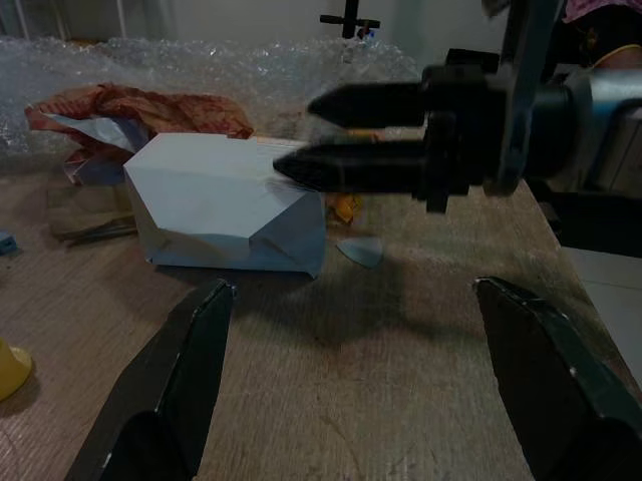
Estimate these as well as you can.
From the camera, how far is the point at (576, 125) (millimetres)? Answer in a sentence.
From the viewpoint of this photo, the point at (576, 125) is 189 millimetres away.
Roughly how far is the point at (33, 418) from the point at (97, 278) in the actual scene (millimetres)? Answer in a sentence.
The segment joining the point at (33, 418) and the point at (97, 278) has a length of 82 millimetres.
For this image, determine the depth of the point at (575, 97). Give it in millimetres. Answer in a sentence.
From the lens, the point at (575, 97) is about 190 millimetres away.
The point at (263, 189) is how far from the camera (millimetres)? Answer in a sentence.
The depth of the point at (263, 189) is 204 millimetres.
